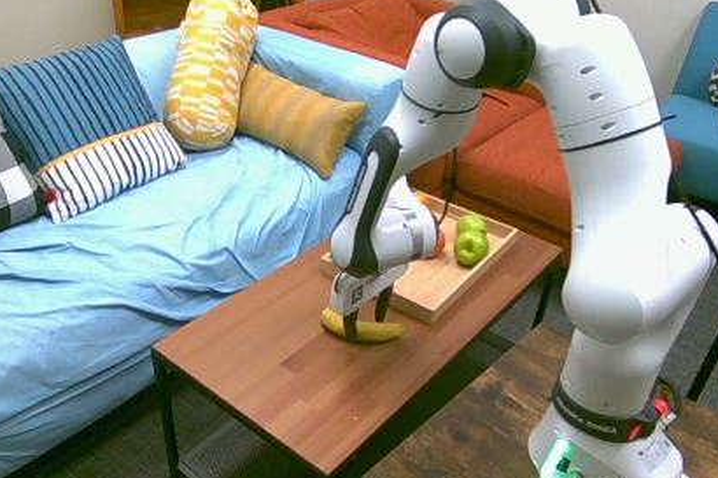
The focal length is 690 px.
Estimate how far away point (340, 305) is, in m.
1.229
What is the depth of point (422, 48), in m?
0.926
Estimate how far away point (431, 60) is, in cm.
91.6
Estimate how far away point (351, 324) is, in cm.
130.0
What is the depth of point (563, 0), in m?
0.815
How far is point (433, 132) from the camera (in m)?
0.962
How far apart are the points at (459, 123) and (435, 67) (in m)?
0.090
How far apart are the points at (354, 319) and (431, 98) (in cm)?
48.2
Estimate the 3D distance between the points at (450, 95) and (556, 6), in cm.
17.0
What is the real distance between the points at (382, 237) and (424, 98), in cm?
22.2
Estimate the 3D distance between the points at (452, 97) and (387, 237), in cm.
24.2
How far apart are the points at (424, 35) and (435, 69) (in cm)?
4.9
